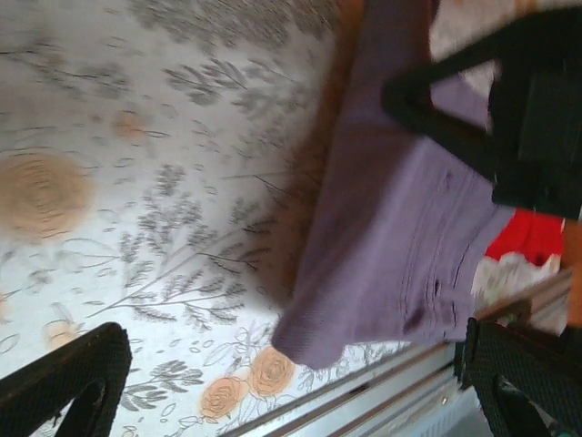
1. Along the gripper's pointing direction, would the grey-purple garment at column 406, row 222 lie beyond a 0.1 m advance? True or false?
True
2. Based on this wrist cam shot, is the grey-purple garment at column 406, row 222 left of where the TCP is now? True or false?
False
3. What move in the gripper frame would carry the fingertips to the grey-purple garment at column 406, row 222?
0.088 m right, 0.056 m down, 0.179 m forward
